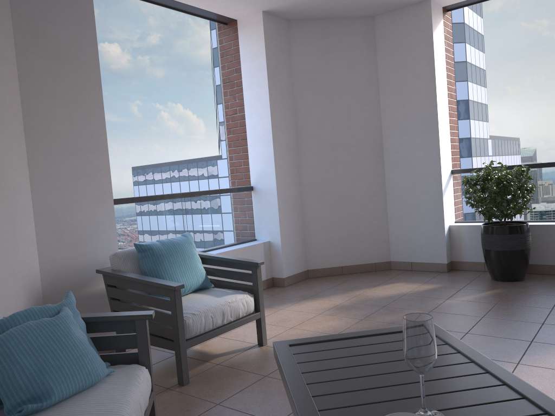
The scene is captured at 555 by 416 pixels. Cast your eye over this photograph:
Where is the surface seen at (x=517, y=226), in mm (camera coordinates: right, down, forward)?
(2236, 174, 4482)

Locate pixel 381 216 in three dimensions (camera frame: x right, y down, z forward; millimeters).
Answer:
(1206, 103, 5558)

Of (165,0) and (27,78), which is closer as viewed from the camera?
(27,78)

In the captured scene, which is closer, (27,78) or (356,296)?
(27,78)

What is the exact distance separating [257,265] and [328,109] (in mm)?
2695

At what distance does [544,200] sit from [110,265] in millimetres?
4183

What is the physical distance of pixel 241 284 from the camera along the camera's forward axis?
347 centimetres

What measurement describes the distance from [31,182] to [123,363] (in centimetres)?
152

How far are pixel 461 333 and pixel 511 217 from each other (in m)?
1.78

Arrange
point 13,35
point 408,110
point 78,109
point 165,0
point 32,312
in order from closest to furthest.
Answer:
point 32,312 → point 13,35 → point 78,109 → point 165,0 → point 408,110

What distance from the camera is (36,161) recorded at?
10.2 ft

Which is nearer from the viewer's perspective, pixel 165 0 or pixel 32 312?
pixel 32 312

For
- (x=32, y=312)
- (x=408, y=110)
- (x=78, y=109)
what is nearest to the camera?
(x=32, y=312)

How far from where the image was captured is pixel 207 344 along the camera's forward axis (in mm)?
3497

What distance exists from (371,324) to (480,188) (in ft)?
6.61

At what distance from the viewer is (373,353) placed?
1818 mm

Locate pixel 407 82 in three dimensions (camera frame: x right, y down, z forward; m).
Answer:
(1.42, -1.38, 5.27)

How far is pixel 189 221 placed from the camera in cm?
457

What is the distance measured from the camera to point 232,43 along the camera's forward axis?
5250 millimetres

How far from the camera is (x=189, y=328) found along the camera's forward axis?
285 centimetres

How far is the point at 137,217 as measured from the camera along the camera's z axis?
411cm

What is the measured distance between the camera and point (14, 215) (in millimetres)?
2802

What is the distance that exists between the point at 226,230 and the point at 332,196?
1310 millimetres
